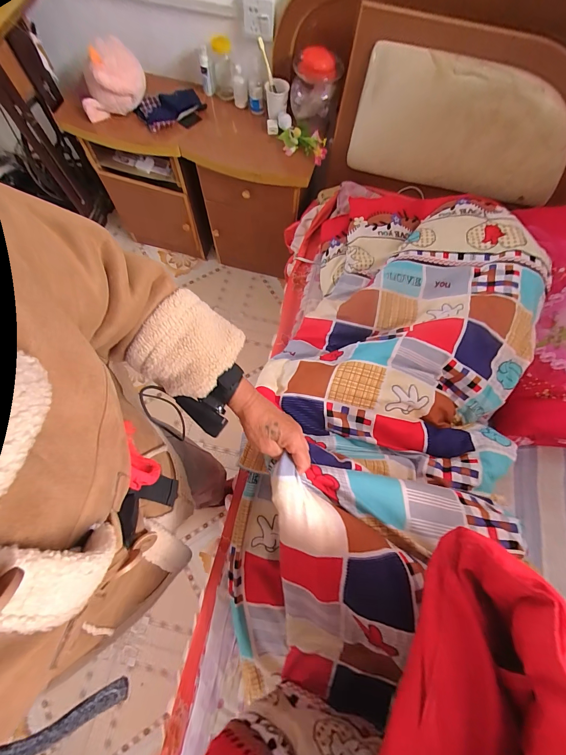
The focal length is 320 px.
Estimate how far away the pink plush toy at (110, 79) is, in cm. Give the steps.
Edge pixels: (107, 37), (107, 119)
True size ≈ 22.5 cm
Apparent size = 119 - 37 = 82 px
Distance = focal length × true size / apparent size = 320 × 22.5 / 82 = 87.8 cm
